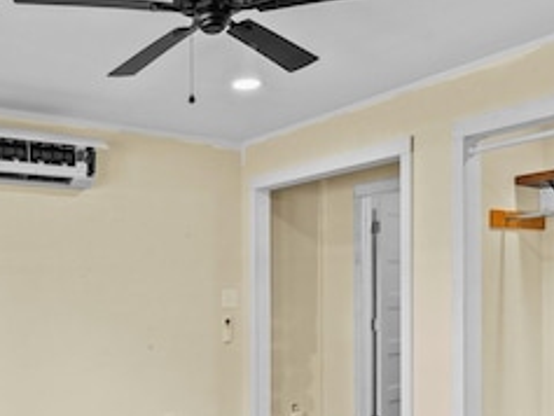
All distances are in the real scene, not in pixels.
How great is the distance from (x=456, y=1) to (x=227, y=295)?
2.60 m

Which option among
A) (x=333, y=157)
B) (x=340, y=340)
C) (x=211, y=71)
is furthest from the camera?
(x=340, y=340)

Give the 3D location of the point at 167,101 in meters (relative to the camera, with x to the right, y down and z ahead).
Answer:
(-0.66, -0.61, 3.94)

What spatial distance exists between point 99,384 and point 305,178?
1.91 m

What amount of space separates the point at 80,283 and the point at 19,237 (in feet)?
1.66

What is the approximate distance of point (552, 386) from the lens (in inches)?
162

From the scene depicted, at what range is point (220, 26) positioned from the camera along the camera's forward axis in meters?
2.23

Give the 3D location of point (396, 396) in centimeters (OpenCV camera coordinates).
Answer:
(88, 147, 524)

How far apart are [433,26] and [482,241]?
120 cm

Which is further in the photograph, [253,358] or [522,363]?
[253,358]

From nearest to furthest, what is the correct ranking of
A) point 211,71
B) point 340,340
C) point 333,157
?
point 211,71 < point 333,157 < point 340,340

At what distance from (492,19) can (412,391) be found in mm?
1833

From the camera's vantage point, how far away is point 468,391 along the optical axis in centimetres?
349

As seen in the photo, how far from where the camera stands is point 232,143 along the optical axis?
16.4 ft

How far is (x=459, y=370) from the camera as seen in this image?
3.48m

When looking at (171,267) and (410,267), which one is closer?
(410,267)

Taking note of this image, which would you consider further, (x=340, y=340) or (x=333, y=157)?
(x=340, y=340)

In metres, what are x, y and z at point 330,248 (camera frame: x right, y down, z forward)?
(0.38, 0.34, 5.42)

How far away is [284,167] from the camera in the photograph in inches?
183

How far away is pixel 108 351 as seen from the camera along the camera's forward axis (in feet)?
13.6

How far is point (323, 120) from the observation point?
14.5 feet

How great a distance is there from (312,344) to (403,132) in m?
2.06

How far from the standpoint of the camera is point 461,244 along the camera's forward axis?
3.57m
